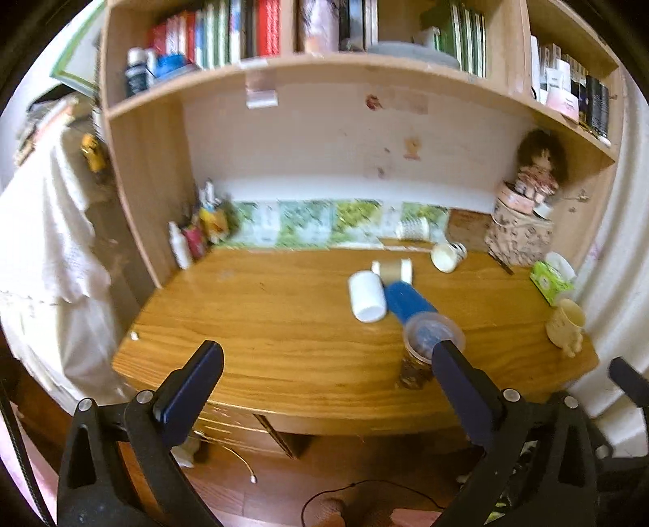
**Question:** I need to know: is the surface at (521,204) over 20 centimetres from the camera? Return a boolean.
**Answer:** True

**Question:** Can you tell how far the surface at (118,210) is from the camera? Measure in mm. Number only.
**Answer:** 423

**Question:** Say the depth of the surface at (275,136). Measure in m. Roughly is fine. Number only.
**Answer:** 0.59

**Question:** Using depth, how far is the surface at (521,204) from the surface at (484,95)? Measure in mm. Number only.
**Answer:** 323

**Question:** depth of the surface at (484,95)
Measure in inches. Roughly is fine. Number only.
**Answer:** 16

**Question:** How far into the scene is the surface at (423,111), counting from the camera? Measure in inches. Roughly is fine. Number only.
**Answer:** 20

